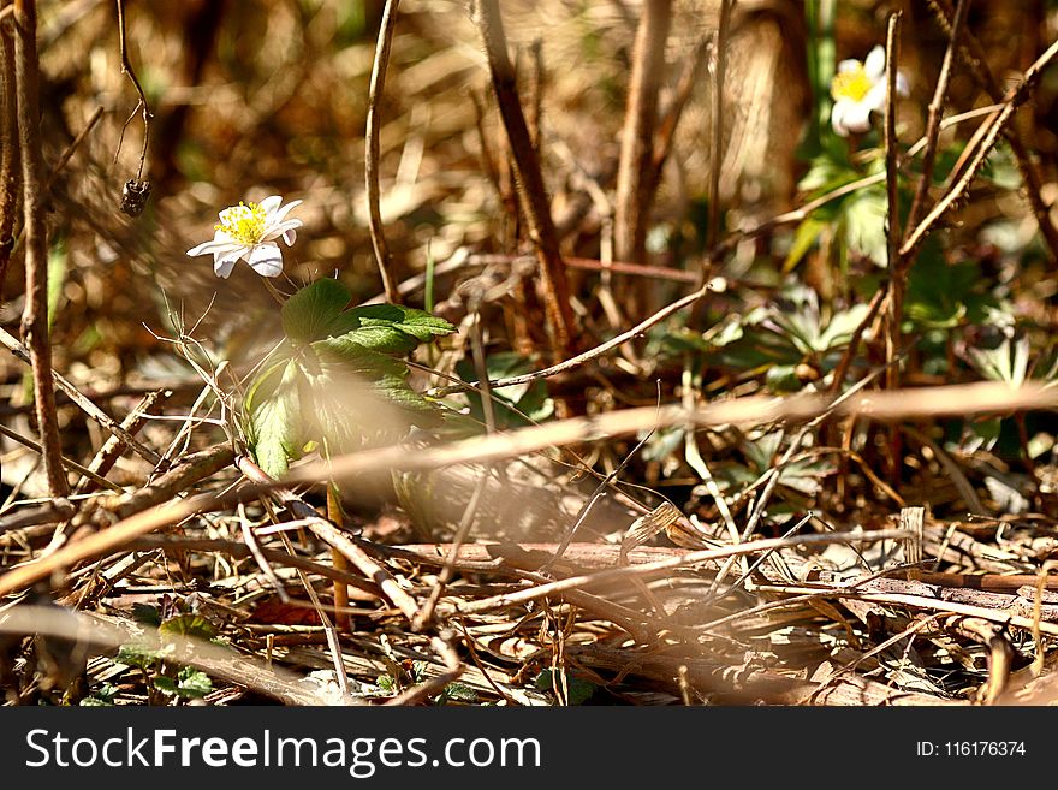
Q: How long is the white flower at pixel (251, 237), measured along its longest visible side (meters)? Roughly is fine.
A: 0.03 meters.
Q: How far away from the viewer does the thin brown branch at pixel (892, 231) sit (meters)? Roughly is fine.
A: 0.43 meters.
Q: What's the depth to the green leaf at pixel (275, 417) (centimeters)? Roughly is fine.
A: 37 centimeters.
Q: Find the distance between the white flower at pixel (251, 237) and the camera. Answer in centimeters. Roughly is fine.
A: 40 centimeters.
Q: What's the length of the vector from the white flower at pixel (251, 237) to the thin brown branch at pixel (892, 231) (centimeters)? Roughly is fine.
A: 17 centimeters.
